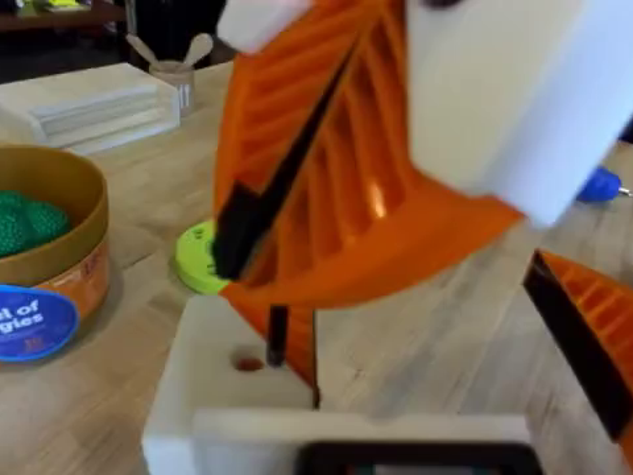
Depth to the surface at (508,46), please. 7.6 cm
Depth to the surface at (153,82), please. 62.2 cm
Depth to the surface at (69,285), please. 29.7 cm
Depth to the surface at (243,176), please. 12.8 cm
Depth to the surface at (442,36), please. 8.4 cm
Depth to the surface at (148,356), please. 33.9 cm
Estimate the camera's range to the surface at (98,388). 31.4 cm
